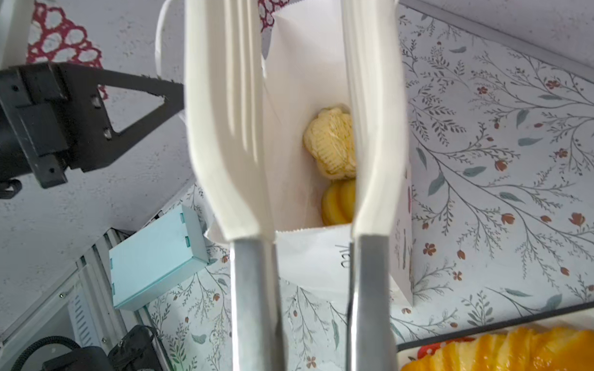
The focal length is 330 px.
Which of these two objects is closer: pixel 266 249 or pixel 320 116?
pixel 266 249

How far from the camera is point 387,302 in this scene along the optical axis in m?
0.061

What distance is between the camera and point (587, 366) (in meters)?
0.286

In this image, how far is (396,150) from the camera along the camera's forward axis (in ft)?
0.203

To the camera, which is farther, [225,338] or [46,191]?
[46,191]

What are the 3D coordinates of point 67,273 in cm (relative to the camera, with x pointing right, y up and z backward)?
(-44.6, -16.2, -66.3)

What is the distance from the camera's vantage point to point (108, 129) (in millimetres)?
238

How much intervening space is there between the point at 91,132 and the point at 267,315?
222 millimetres

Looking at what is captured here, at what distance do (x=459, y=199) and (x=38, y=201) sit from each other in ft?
2.183

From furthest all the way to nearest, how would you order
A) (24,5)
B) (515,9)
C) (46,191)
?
(46,191)
(515,9)
(24,5)

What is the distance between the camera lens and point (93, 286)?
622 mm

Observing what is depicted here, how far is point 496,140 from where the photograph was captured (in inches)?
17.84

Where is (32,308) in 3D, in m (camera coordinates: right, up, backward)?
(-0.507, -0.224, -0.657)

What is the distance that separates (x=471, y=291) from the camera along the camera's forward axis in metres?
0.385

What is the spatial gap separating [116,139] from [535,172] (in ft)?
1.576

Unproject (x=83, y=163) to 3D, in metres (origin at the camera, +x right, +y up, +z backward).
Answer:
(-0.146, 0.014, -0.234)

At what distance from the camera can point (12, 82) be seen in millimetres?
191

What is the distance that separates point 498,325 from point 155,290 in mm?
494

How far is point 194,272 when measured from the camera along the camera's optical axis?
0.548m

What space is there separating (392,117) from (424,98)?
0.520 metres

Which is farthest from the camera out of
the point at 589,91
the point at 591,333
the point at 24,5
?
the point at 589,91

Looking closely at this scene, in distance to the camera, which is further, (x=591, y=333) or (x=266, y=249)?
(x=591, y=333)

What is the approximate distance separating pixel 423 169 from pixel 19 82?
44.8 centimetres
